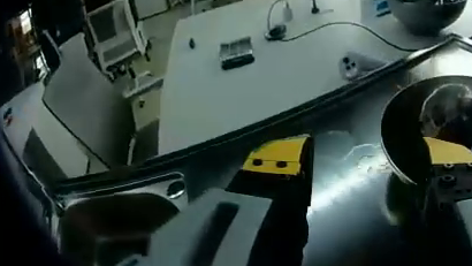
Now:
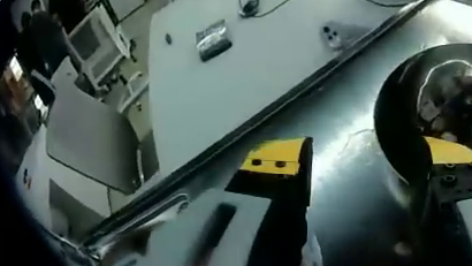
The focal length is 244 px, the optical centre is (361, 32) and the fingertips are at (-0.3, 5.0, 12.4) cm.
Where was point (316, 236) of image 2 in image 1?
[316, 239]
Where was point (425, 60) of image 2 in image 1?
[432, 85]
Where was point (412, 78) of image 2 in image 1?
[416, 101]
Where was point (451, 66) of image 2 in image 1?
[454, 88]
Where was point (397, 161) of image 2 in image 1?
[399, 163]
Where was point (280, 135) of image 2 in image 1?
[286, 139]
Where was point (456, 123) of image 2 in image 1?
[454, 139]
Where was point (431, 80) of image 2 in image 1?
[434, 98]
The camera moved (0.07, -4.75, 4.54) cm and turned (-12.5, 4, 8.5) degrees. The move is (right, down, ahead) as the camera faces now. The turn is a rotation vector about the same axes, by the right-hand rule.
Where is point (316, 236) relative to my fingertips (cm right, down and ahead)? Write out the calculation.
Same point in image 1: (316, 239)
Lens distortion: too large to triangulate
Depth by eye ~ 20.5 cm
Right of the camera ~ -5.2 cm
Down from the camera ~ 23.8 cm
From the fingertips = (right, down, depth) - fingertips = (-5.2, 23.8, 20.5) - (-0.3, 5.0, 12.4) = (-4.9, 18.8, 8.1) cm
Between the fingers? no
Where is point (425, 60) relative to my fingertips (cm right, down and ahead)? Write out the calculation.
Same point in image 1: (432, 85)
Lens distortion: small
Corrected for the turn = (432, 85) rotated by (12.5, -4, -8.5) degrees = (416, 21)
Parallax in y = 21 - 60 = -39 px
Pixels from centre = 21 - 32 = -11 px
Depth = (focal length * move down - pixels from centre * move ahead) / parallax = (244 * (-4.75) - (-11) * 4.54) / (-39) = (-1159 - (-49.94)) / (-39) = -1109.06 / (-39) = 28.4 cm
Right of the camera ~ 7.7 cm
Down from the camera ~ 3.4 cm
From the fingertips = (right, down, depth) - fingertips = (7.7, 3.4, 28.4) - (-0.3, 5.0, 12.4) = (8.0, -1.6, 16.0) cm
Between the fingers? no
